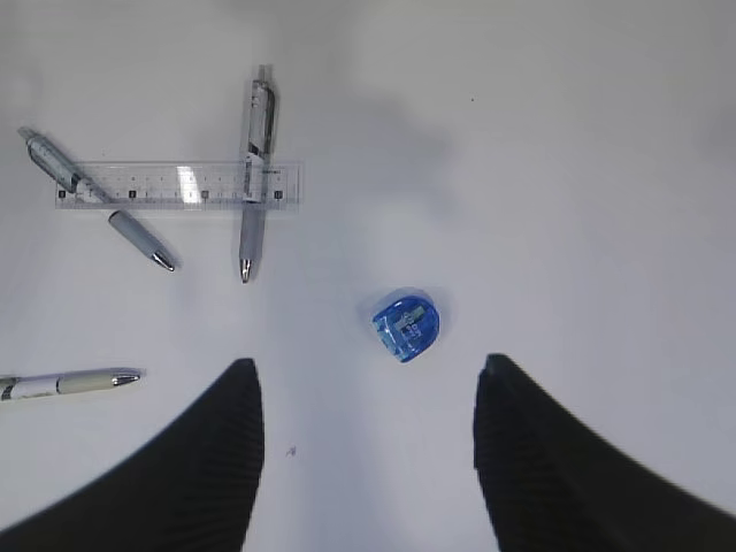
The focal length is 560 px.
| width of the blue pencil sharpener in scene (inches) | 1.6 |
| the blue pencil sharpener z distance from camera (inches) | 14.2 |
